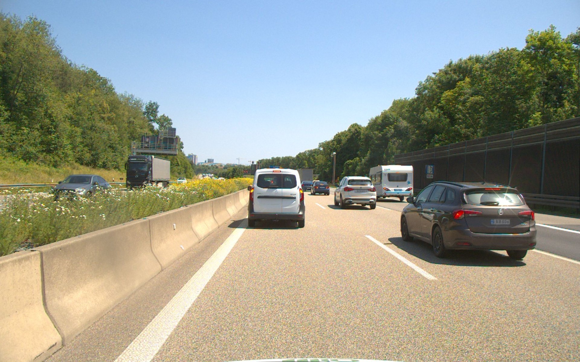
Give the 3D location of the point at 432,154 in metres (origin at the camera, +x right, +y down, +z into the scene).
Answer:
(14.01, -2.32, 49.64)

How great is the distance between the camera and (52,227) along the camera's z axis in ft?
20.1

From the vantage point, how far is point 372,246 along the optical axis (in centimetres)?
1125

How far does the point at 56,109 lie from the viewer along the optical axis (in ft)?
213

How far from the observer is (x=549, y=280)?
7614 millimetres

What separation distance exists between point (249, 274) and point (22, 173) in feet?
168

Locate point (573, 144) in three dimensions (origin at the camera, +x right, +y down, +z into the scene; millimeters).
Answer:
(14911, -1726, 26082)

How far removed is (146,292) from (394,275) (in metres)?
3.78

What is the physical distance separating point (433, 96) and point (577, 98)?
31.3 meters

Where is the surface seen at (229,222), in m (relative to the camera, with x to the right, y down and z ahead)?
(-2.24, 1.46, 16.74)

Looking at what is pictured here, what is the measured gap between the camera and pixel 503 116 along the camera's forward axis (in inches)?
1607

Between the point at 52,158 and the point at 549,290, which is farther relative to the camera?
the point at 52,158

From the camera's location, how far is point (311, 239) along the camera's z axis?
12.5m

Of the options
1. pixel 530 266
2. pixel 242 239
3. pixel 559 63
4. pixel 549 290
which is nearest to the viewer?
pixel 549 290

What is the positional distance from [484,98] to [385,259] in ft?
131

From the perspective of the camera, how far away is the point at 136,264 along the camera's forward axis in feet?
22.5

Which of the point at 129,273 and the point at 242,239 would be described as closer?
the point at 129,273

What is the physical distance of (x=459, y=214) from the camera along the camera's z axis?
9077mm

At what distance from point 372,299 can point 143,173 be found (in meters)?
53.8

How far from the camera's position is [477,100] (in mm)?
44632

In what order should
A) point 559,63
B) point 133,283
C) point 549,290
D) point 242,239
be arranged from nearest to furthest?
point 133,283 → point 549,290 → point 242,239 → point 559,63

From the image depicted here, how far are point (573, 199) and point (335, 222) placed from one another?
617 inches

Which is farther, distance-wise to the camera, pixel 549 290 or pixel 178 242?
pixel 178 242
